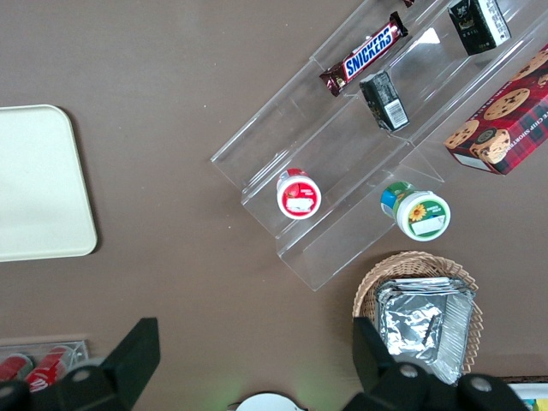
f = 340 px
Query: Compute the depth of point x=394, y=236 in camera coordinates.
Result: About 63.4 centimeters.
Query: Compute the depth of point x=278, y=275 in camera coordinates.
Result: About 63.5 centimeters.
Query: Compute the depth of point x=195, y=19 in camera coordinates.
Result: About 51.2 centimeters.
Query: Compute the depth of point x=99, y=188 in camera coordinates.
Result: About 58.1 centimeters.
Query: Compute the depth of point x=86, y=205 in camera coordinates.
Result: About 58.3 centimeters.
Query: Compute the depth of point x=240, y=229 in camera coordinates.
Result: About 60.8 centimeters.
